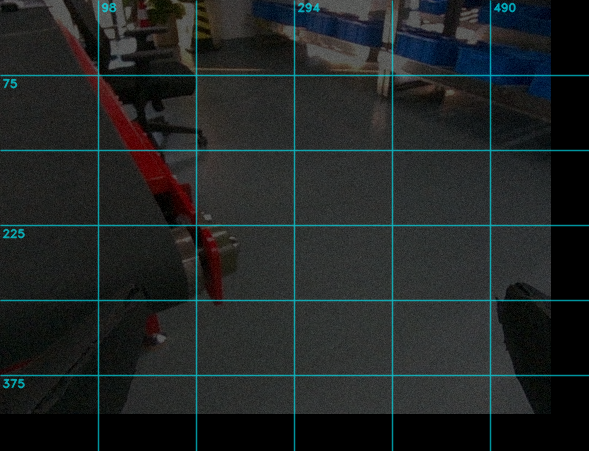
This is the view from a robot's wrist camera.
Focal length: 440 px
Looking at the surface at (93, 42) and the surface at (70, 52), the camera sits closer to the surface at (70, 52).
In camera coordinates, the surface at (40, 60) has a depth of 1140 millimetres.
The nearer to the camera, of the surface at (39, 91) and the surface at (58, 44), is the surface at (39, 91).
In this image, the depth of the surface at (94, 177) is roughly 605 millimetres.
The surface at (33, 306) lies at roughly 422 millimetres from the camera.
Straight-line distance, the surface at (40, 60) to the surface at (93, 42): 939 millimetres.
